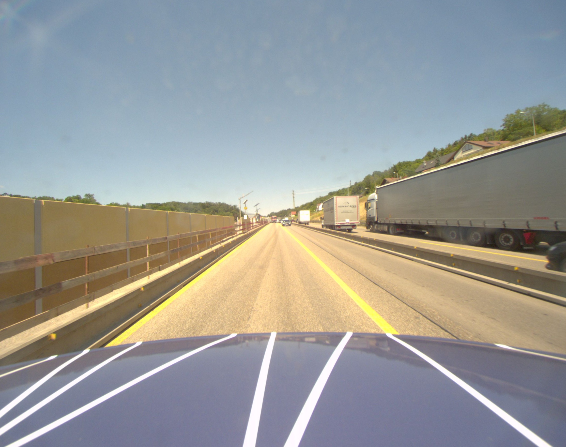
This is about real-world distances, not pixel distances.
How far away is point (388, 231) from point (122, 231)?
60.2ft

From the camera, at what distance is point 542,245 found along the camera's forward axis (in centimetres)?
203

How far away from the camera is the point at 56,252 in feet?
28.6

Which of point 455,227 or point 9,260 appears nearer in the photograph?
point 9,260

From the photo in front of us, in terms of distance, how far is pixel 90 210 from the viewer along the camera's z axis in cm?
1047

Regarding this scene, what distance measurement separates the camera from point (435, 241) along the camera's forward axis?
13.8 metres

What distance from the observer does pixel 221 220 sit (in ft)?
117

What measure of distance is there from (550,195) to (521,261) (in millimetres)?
8457

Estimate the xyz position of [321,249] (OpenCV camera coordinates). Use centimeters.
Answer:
(196, 134, 1160)

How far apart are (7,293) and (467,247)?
712 inches

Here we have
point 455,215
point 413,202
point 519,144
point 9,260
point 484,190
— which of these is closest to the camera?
point 9,260

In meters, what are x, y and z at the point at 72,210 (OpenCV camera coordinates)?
(-9.33, -0.59, 9.50)

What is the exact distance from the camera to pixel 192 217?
23.5 m

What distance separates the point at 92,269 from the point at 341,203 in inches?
685

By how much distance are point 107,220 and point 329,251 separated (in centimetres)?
1167

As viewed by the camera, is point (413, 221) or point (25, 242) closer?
point (25, 242)

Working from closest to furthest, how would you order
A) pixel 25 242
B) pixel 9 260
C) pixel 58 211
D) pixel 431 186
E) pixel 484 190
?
pixel 9 260, pixel 25 242, pixel 58 211, pixel 484 190, pixel 431 186

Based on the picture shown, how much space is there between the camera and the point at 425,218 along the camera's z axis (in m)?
13.5

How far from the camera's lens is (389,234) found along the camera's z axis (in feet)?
62.7

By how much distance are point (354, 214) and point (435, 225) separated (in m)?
7.46

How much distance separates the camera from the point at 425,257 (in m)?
6.92

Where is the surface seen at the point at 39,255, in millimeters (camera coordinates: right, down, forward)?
(-9173, 1197, 8043)

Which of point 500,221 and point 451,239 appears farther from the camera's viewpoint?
point 451,239
